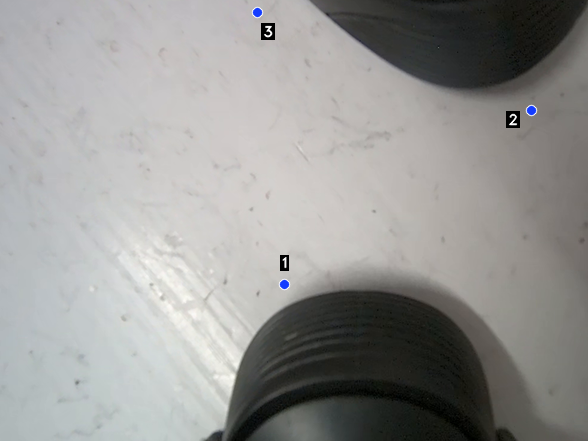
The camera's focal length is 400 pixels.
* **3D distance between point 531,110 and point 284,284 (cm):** 7.5
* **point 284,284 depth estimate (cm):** 10.4
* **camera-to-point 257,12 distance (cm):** 11.0
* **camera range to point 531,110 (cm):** 9.4
